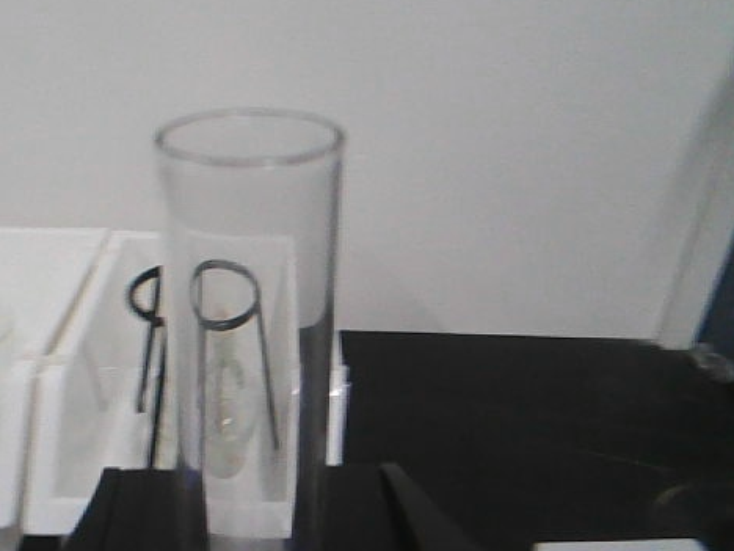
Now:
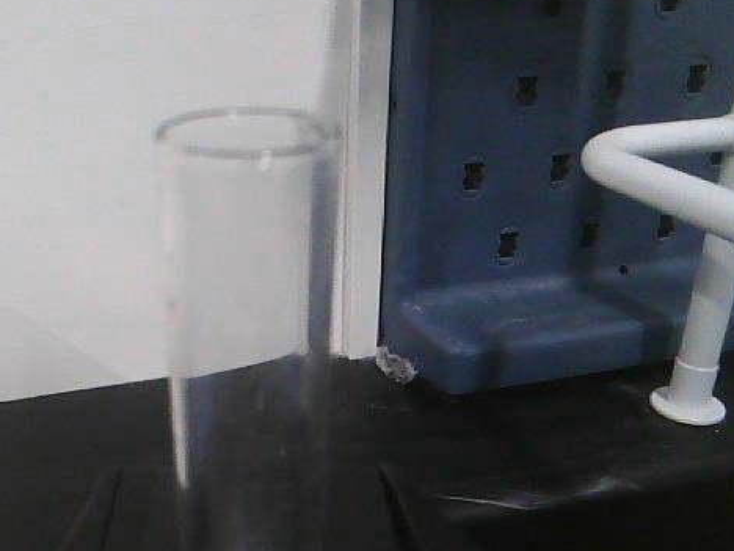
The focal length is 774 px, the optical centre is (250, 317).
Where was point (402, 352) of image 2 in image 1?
[728, 353]
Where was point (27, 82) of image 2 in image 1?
[433, 66]
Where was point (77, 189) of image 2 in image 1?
[451, 162]
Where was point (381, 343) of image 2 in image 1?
[703, 340]
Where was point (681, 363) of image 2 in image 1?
out of view
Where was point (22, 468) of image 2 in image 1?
[371, 393]
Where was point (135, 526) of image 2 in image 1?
on the gripper
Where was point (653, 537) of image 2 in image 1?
out of view
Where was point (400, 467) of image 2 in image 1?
[723, 462]
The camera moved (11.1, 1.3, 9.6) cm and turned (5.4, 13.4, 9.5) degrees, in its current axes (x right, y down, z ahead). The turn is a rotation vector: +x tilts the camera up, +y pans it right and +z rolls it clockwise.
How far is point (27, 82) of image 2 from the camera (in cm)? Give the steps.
Same point in image 1: (433, 66)
Lens distortion: small
With the camera's turn undone = (433, 66) rotated by (-5.4, -13.4, -9.5) degrees = (211, 138)
Parallax in x = 211 - 27 = 184 px
Pixels from centre = 211 - 250 = -39 px
Depth = (focal length × move right - pixels from centre × move ahead) / parallax = (774 × 11.1 - (-39) × 9.6) / 184 = (8591.4 - (-374.4)) / 184 = 8965.8 / 184 = 48.7 cm
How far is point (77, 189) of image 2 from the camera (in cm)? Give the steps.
Same point in image 1: (451, 162)
Lens distortion: small
With the camera's turn undone = (451, 162) rotated by (-5.4, -13.4, -9.5) degrees = (244, 225)
Parallax in x = 244 - 77 = 167 px
Pixels from centre = 244 - 250 = -6 px
Depth = (focal length × move right - pixels from centre × move ahead) / parallax = (774 × 11.1 - (-6) × 9.6) / 167 = (8591.4 - (-57.6)) / 167 = 8649 / 167 = 51.8 cm
